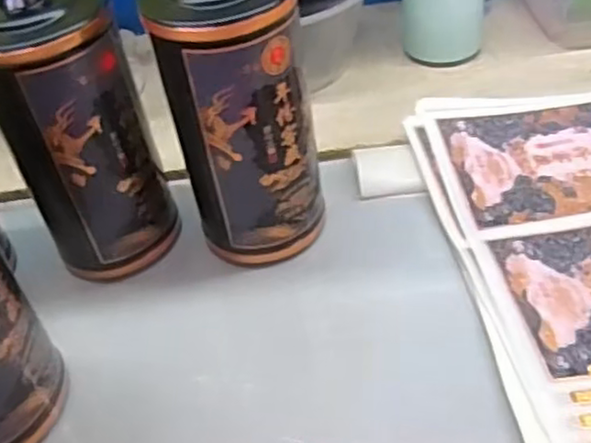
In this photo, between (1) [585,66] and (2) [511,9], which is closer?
(1) [585,66]

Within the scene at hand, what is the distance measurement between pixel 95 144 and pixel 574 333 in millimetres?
269

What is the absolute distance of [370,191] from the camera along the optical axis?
0.45m

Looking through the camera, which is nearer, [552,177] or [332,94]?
[552,177]

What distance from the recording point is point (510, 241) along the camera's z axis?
403mm

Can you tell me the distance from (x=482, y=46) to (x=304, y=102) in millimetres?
248

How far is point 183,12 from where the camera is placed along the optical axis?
1.073 ft

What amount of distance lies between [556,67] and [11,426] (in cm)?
44.6

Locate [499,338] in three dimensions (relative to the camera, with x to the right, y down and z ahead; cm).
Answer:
(10.4, 5.9, 35.4)

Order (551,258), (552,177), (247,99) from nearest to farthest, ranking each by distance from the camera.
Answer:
(247,99)
(551,258)
(552,177)

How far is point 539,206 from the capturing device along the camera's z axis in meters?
0.42

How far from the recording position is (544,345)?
0.35m

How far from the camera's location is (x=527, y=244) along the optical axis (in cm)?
40.1

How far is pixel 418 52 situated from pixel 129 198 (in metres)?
0.27

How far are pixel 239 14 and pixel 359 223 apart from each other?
172mm

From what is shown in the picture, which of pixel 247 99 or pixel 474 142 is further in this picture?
pixel 474 142

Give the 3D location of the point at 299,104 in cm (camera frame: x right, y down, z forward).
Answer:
(0.2, -6.5, 36.6)

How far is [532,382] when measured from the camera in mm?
335

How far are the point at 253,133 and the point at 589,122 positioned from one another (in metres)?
0.25

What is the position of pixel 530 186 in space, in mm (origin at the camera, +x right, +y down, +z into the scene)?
(150, -23, 432)

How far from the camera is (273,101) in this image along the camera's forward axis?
1.141 feet

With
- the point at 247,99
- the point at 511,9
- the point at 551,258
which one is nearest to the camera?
the point at 247,99

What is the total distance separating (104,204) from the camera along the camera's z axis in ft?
1.28
